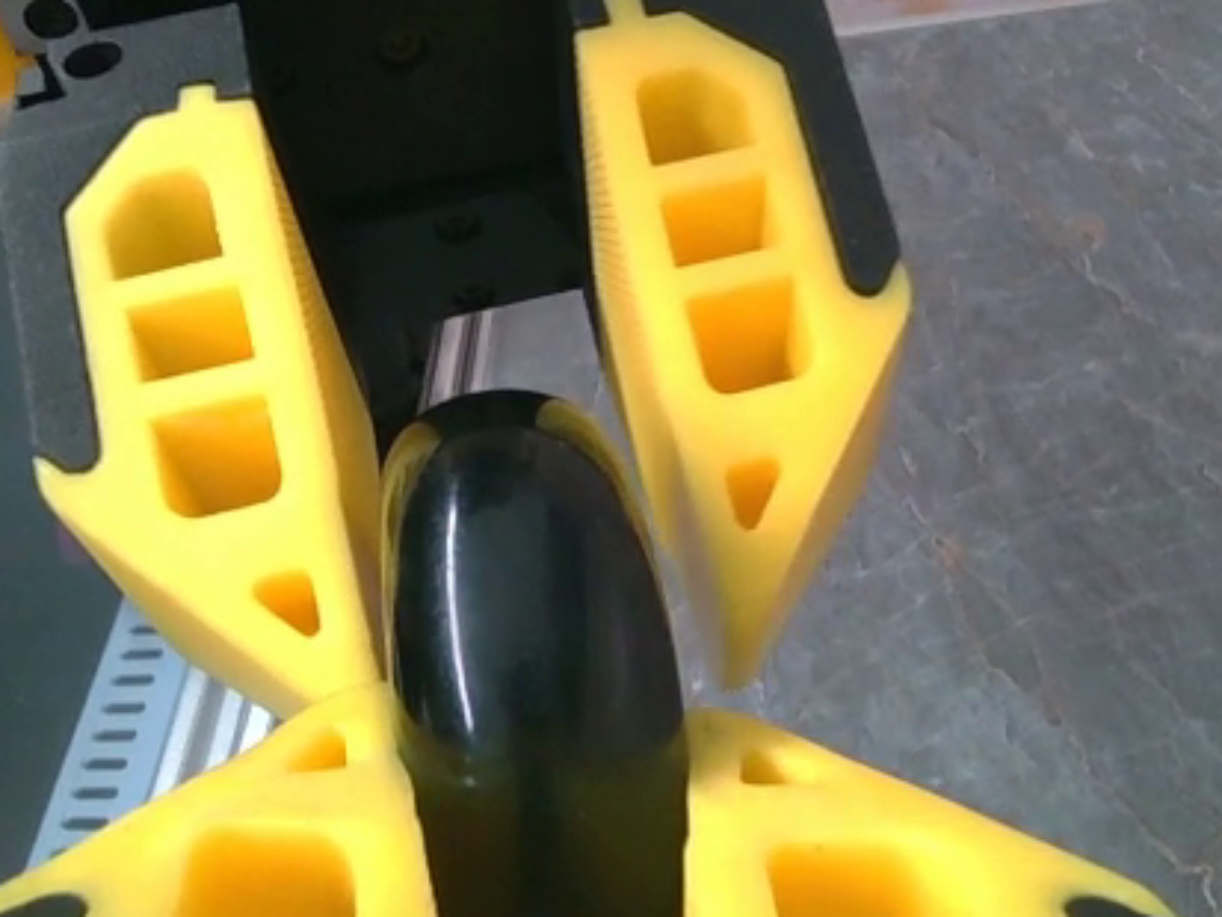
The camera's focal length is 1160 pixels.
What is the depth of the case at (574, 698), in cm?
7.8
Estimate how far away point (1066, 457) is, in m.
0.433
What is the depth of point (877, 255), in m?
0.108
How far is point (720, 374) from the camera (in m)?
0.112
